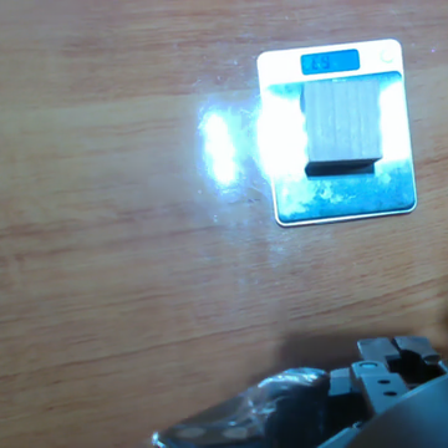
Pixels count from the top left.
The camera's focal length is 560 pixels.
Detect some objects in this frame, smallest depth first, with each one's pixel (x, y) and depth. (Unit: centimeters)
- gray wooden block: [342, 116]; 35.5 cm
- silver digital scale: [334, 137]; 35.6 cm

